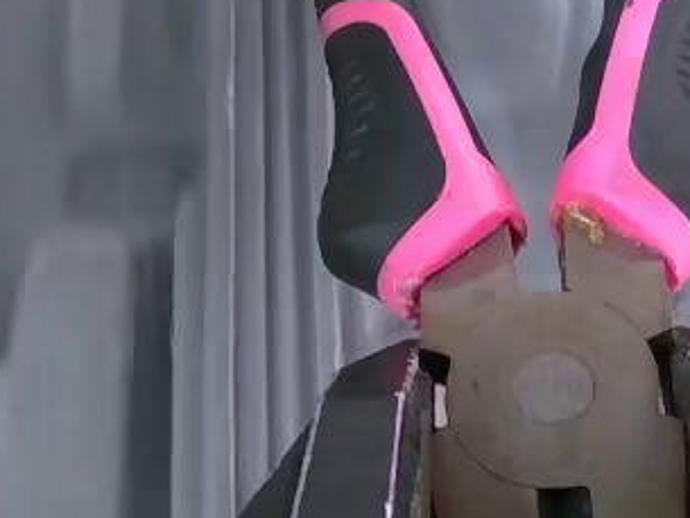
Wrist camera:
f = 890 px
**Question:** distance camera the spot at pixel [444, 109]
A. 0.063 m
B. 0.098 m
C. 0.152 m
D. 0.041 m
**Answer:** B. 0.098 m

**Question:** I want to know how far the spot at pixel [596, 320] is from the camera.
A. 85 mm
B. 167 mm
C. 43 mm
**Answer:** A. 85 mm

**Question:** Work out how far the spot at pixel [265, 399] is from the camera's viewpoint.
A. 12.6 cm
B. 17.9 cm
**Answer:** A. 12.6 cm

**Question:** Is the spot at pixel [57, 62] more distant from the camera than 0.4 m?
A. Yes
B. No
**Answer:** B. No

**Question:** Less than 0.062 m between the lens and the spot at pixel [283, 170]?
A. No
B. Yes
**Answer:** A. No

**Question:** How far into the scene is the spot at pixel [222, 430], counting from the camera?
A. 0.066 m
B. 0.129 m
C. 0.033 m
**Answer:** B. 0.129 m

